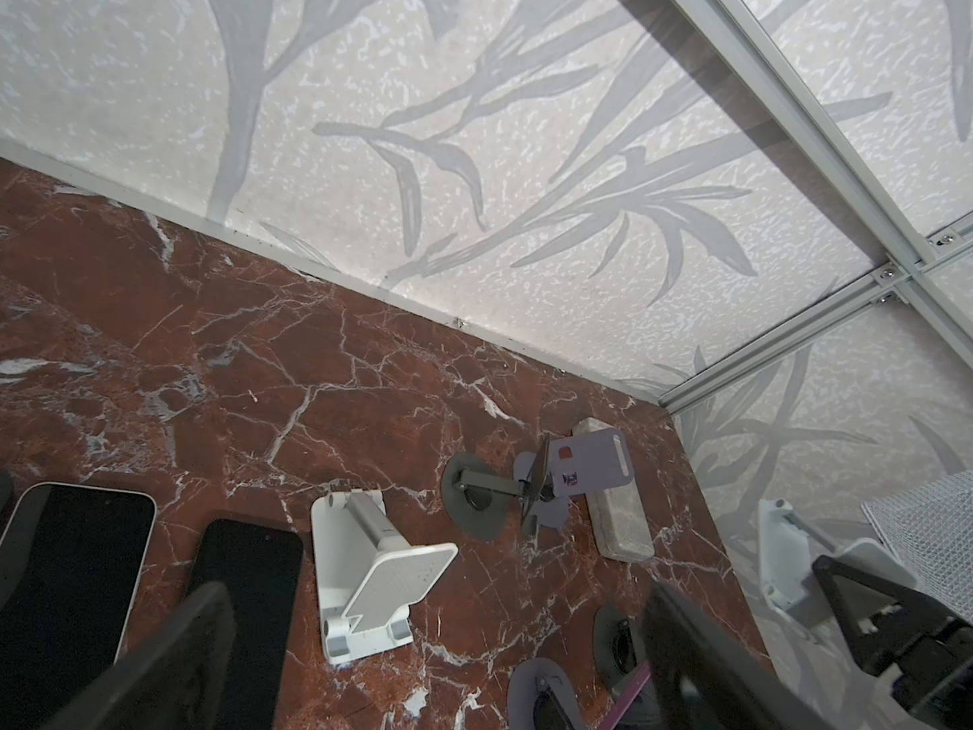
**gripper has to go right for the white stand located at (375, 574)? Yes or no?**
no

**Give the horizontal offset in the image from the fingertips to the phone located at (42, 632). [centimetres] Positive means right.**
-21.2

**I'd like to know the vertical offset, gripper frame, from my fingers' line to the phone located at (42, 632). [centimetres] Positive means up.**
-14.5

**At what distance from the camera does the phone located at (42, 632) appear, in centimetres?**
24.0

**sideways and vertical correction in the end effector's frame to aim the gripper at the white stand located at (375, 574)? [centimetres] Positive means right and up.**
-3.7, -14.9

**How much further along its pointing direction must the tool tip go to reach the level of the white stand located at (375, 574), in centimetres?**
12.6

